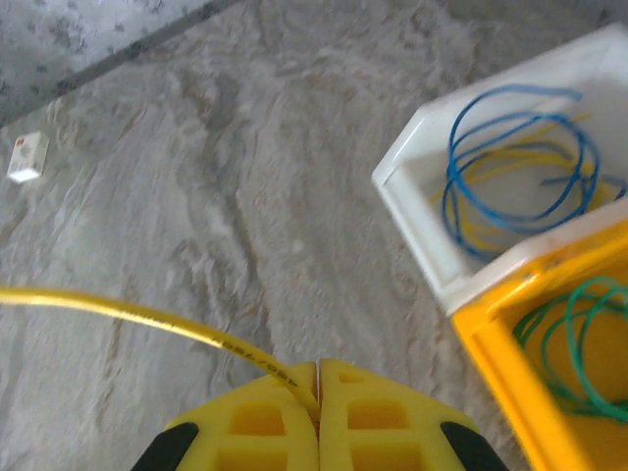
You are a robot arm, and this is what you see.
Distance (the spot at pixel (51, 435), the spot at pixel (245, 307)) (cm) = 18
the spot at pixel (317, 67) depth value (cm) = 41
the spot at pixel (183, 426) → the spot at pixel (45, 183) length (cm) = 46
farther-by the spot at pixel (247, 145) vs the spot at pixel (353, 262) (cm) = 8
